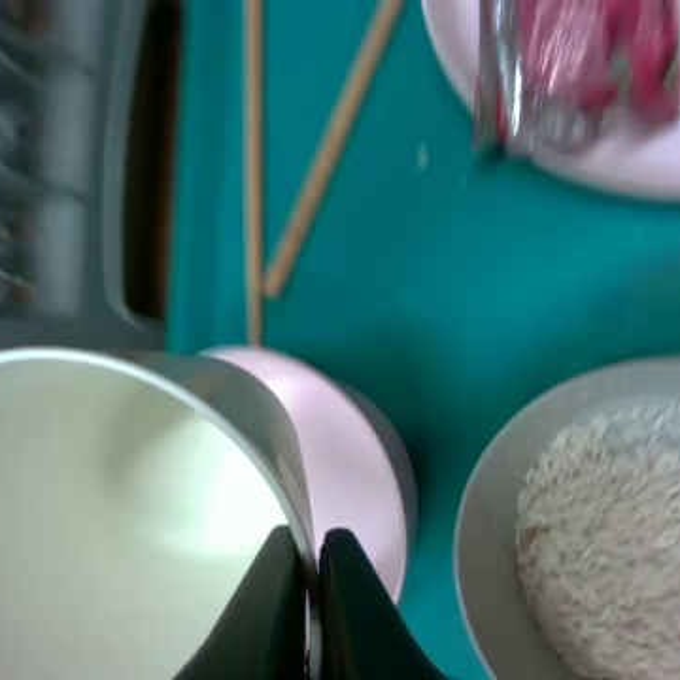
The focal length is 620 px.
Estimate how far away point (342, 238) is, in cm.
25.3
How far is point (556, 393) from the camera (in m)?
0.195
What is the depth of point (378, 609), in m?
0.067
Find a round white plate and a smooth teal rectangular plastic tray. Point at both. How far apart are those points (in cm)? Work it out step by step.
Round white plate: pixel (350, 446), depth ≈ 20.0 cm
Smooth teal rectangular plastic tray: pixel (490, 280), depth ≈ 22.5 cm
Difference in the image plane ≈ 7.8 cm
Depth difference = 22.5 - 20.0 = 2.5 cm
Total distance = √(difference in the image plane² + depth difference²) = √(7.8² + 2.5²) = 8.2 cm
